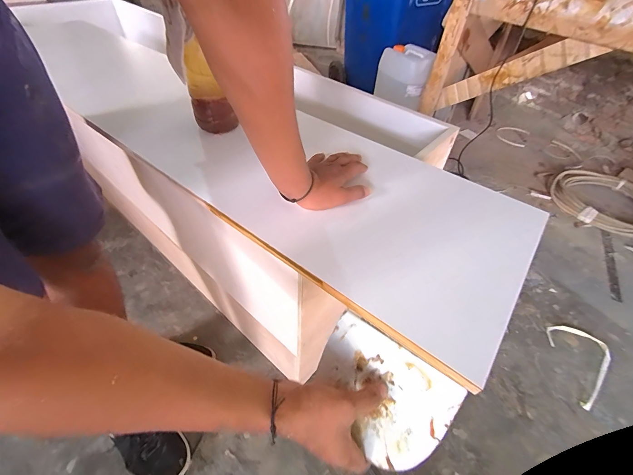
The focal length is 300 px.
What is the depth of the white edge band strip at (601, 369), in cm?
91.2
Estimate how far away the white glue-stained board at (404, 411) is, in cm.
33.4
